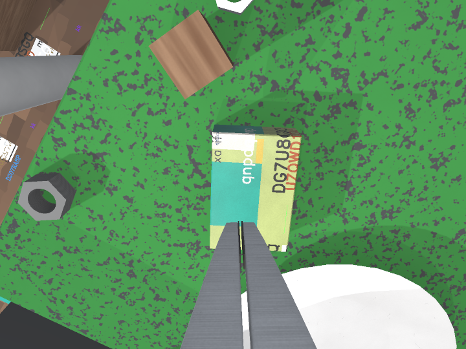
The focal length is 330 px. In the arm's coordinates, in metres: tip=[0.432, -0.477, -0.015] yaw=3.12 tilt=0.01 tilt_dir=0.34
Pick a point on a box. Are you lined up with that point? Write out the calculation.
Box: pixel (254, 180)
Going straight down, the gripper lands at: (238, 186)
Error right in the picture: about 0.011 m
Error up in the picture: about 0.005 m
Picture right, in the arm's axes = (cos(yaw), sin(yaw)) = (cos(3.12), sin(3.12)) = (-1.000, 0.022)
Picture up, in the arm's axes = (-sin(yaw), cos(yaw)) = (-0.022, -1.000)
Move = error right * picture right + error up * picture up = 0.011 * (-1.000, 0.022) + 0.005 * (-0.022, -1.000) = (-0.011, -0.005) m
New position = tip + move = (0.432, -0.477) + (-0.011, -0.005) = (0.421, -0.482) m
Distance to move = sqrt((-0.011)^2 + (-0.005)^2) = 0.012 m
Lined up (within 0.02 m)? 0.012 < 0.02, so yes
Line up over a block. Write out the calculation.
Block: pixel (191, 54)
Going straight down, the gripper lands at: (238, 186)
Error right in the picture: about -0.026 m
Error up in the picture: about 0.088 m
Picture right, in the arm's axes = (cos(yaw), sin(yaw)) = (cos(3.12), sin(3.12)) = (-1.000, 0.022)
Picture up, in the arm's axes = (-sin(yaw), cos(yaw)) = (-0.022, -1.000)
Move = error right * picture right + error up * picture up = -0.026 * (-1.000, 0.022) + 0.088 * (-0.022, -1.000) = (0.024, -0.089) m
New position = tip + move = (0.432, -0.477) + (0.024, -0.089) = (0.456, -0.566) m
Distance to move = sqrt(0.024^2 + (-0.089)^2) = 0.092 m
Already lined up (within 0.02 m)? 0.092 >= 0.02, so no
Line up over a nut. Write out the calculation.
Nut: pixel (39, 203)
Going straight down, the gripper lands at: (238, 186)
Error right in the picture: about -0.156 m
Error up in the picture: about -0.020 m
Picture right, in the arm's axes = (cos(yaw), sin(yaw)) = (cos(3.12), sin(3.12)) = (-1.000, 0.022)
Picture up, in the arm's axes = (-sin(yaw), cos(yaw)) = (-0.022, -1.000)
Move = error right * picture right + error up * picture up = -0.156 * (-1.000, 0.022) + (-0.020) * (-0.022, -1.000) = (0.156, 0.017) m
New position = tip + move = (0.432, -0.477) + (0.156, 0.017) = (0.588, -0.460) m
Distance to move = sqrt(0.156^2 + 0.017^2) = 0.157 m
Already lined up (within 0.02 m)? 0.157 >= 0.02, so no
